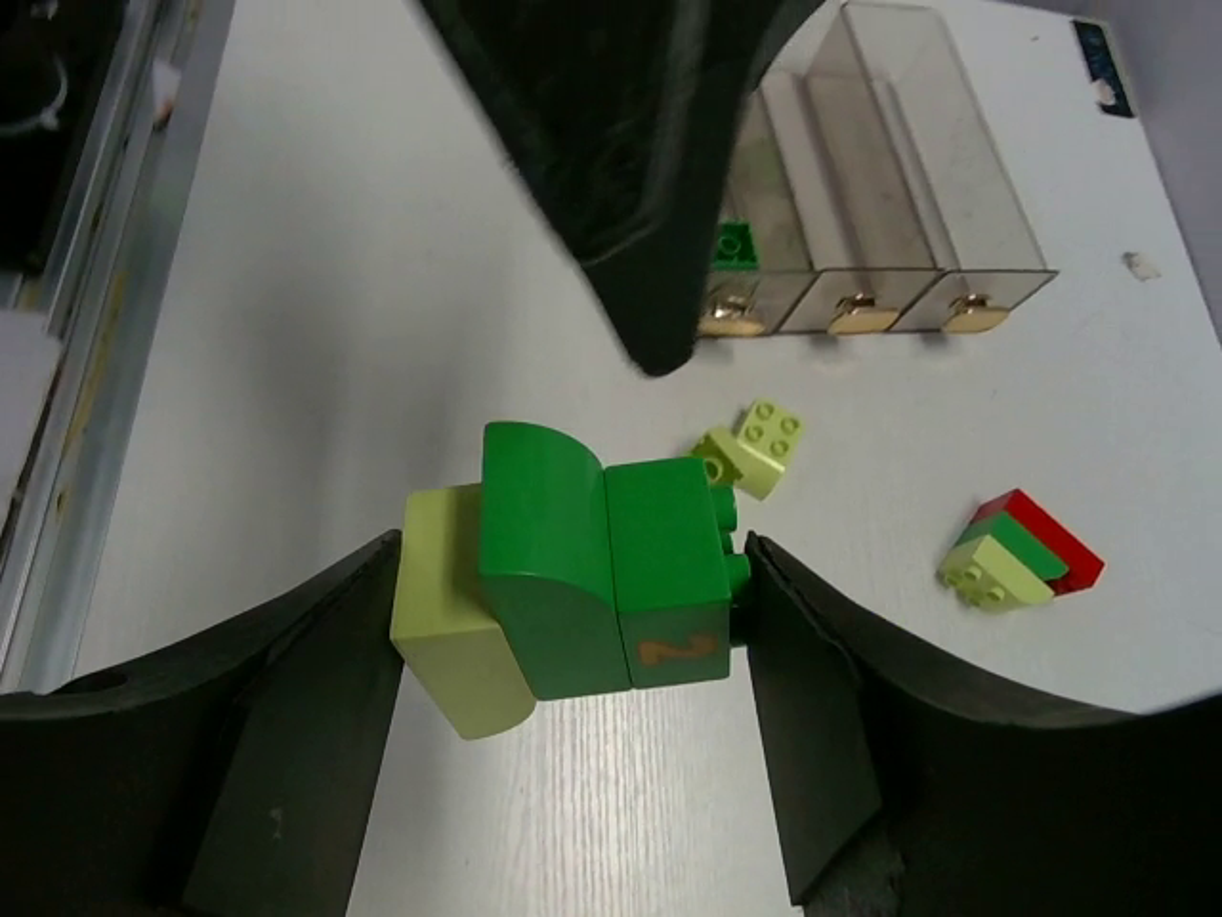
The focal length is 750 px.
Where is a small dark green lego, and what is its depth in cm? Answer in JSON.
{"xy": [680, 574], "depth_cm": 12.2}
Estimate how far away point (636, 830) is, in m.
0.346
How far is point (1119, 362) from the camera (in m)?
0.515
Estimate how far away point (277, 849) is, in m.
0.087
